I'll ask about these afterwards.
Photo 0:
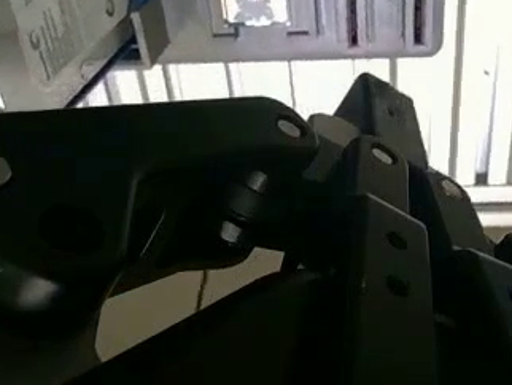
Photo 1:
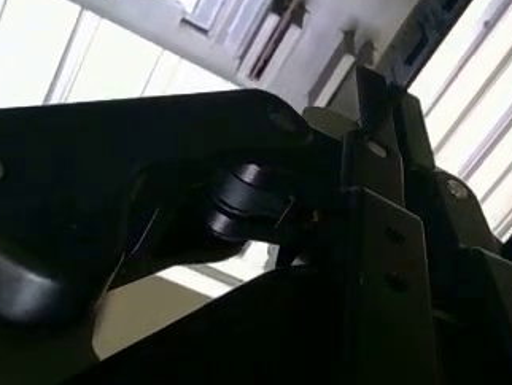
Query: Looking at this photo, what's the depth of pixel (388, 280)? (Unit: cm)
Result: 8.2 cm
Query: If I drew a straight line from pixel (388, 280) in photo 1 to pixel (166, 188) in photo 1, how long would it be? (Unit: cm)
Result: 3.5 cm
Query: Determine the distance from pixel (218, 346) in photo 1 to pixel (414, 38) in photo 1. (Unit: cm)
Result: 10.2 cm
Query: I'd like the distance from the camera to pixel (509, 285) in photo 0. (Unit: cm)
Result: 9.1 cm
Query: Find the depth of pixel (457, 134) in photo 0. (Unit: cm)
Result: 39.1 cm
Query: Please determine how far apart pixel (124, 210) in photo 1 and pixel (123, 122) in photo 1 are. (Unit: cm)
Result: 1.7 cm
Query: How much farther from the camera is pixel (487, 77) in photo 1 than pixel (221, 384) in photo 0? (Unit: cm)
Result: 21.5 cm
